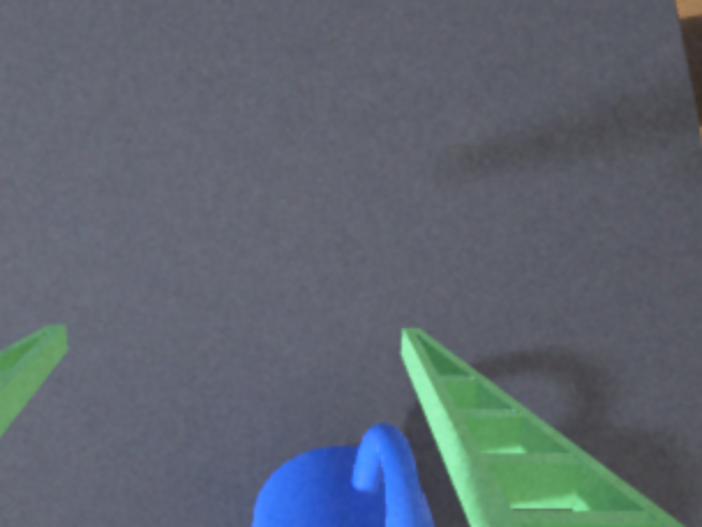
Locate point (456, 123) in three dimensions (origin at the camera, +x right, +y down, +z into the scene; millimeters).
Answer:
(35, -49, 196)

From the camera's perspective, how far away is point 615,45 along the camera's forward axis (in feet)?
0.637

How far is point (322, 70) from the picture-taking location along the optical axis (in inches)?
7.31

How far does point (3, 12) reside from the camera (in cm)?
16.8

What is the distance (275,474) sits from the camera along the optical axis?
23.0 centimetres

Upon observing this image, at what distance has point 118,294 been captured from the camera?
7.95 inches

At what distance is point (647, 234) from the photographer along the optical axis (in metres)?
0.217

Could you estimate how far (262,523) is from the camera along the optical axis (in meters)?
0.213

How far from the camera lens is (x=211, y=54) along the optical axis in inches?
7.08

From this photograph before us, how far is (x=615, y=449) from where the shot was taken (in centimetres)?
24.5

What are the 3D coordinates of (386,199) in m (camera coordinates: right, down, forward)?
(0.012, -0.023, 0.202)
